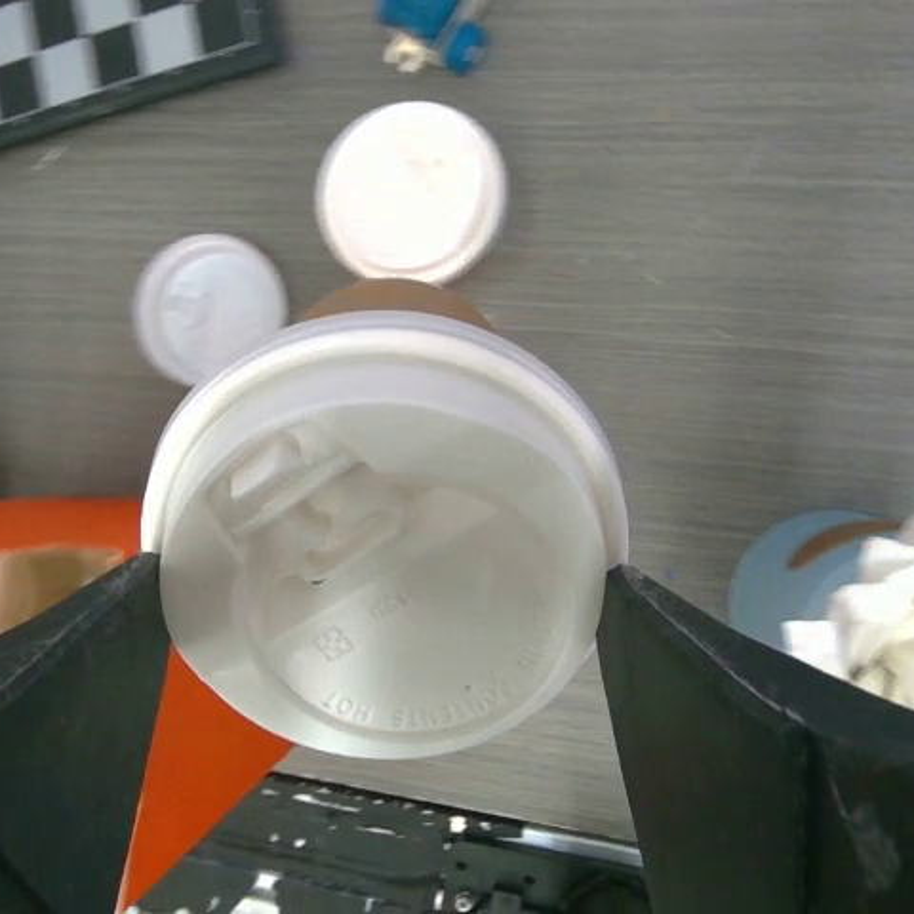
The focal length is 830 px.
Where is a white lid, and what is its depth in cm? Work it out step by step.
Position in the image: (414, 172)
Endpoints: (317, 192), (505, 192)
Apparent span = 505 - 317 = 188 px
Physical span ≈ 9.1 cm
Distance = focal length * physical span / apparent span = 830 * 9.1 / 188 = 40.2 cm
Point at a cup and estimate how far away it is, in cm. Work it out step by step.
Position in the image: (385, 522)
Endpoints: (195, 668), (579, 400)
Apparent span = sqrt((579 - 195)^2 + (668 - 400)^2) = 468 px
Physical span ≈ 8.4 cm
Distance = focal length * physical span / apparent span = 830 * 8.4 / 468 = 14.9 cm
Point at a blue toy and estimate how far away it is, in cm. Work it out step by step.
Position in the image: (454, 48)
Endpoints: (391, 37), (486, 37)
Apparent span = 486 - 391 = 95 px
Physical span ≈ 5.3 cm
Distance = focal length * physical span / apparent span = 830 * 5.3 / 95 = 46.3 cm
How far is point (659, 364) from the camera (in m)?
0.462
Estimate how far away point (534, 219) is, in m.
0.474
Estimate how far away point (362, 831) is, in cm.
50.5
